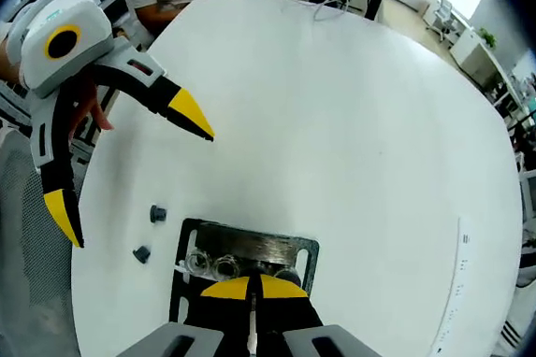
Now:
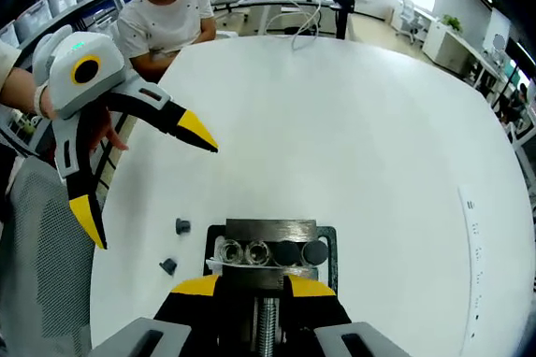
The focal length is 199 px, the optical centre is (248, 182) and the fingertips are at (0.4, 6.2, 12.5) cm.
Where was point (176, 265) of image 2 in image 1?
[149, 254]
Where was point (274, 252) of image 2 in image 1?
[244, 269]
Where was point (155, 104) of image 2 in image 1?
[145, 79]
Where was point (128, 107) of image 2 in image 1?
[115, 82]
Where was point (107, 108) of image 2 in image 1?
[92, 81]
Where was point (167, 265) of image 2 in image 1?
[141, 254]
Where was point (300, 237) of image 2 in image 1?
[276, 258]
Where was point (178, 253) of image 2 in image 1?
[151, 242]
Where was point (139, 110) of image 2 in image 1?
[127, 86]
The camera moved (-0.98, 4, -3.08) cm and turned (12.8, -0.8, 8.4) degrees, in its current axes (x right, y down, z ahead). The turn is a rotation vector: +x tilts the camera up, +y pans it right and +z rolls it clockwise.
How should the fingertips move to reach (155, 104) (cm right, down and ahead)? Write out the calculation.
Same point in image 1: (145, 79)
Lens distortion: too large to triangulate
Depth ≈ 16.8 cm
Right of the camera ≈ -9.1 cm
Down from the camera ≈ -7.7 cm
From the fingertips = (right, down, depth) − fingertips = (-9.1, -7.7, 16.8) − (0.4, 6.2, 12.5) = (-9.5, -13.9, 4.3) cm
Would closing now pinch that exact spot? no
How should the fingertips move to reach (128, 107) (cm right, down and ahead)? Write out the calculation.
Same point in image 1: (115, 82)
Lens distortion: too large to triangulate
Depth ≈ 16.8 cm
Right of the camera ≈ -12.4 cm
Down from the camera ≈ -7.7 cm
From the fingertips = (right, down, depth) − fingertips = (-12.4, -7.7, 16.8) − (0.4, 6.2, 12.5) = (-12.8, -13.9, 4.3) cm
Would closing now pinch that exact spot? no
